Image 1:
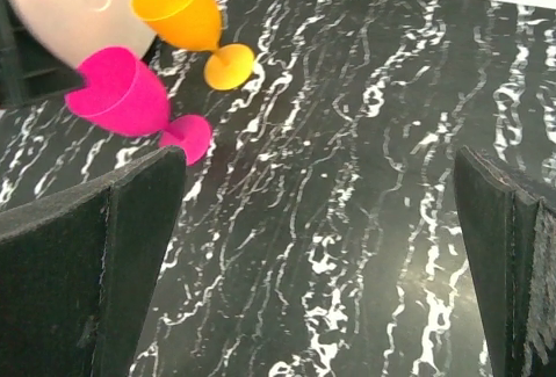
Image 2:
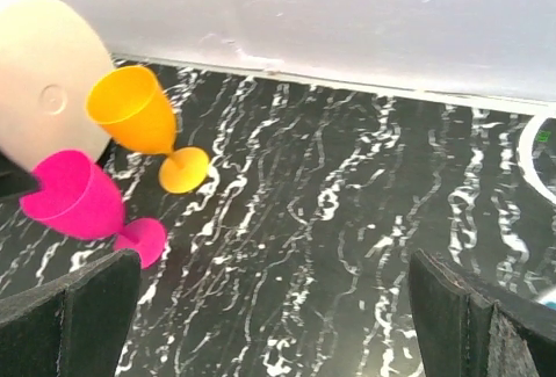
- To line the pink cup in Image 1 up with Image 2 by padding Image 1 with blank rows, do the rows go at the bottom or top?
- Top
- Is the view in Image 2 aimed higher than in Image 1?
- Yes
